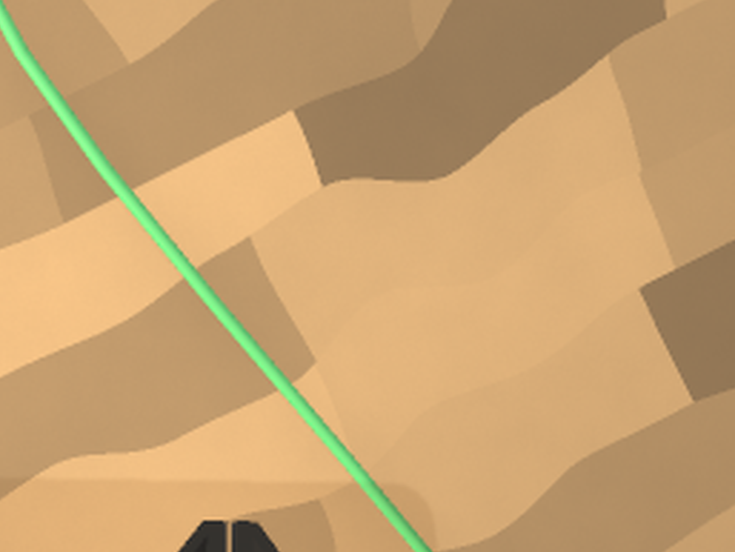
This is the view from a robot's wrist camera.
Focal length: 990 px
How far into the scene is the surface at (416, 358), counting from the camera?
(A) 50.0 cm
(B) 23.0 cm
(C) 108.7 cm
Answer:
B
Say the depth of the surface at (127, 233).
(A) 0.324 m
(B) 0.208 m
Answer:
B
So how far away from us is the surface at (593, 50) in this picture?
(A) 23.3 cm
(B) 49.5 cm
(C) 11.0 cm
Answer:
A
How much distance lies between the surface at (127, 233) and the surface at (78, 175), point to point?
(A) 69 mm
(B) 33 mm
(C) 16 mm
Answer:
C
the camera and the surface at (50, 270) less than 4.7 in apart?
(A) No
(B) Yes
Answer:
A
